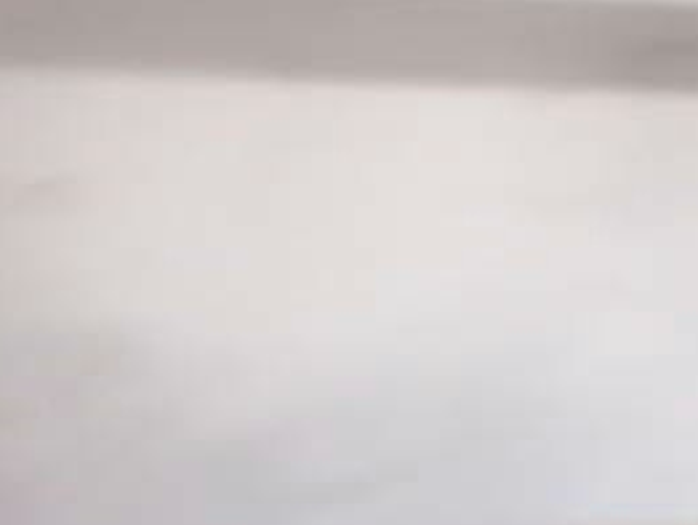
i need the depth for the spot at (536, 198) 808 mm
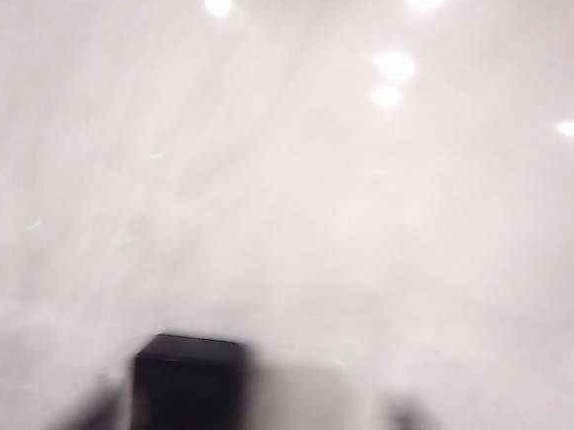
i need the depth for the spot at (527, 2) 233 mm
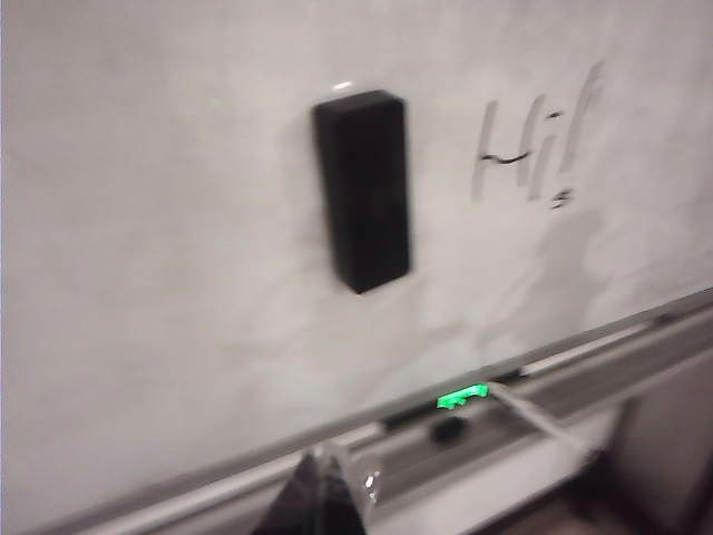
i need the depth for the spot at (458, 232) 411 mm
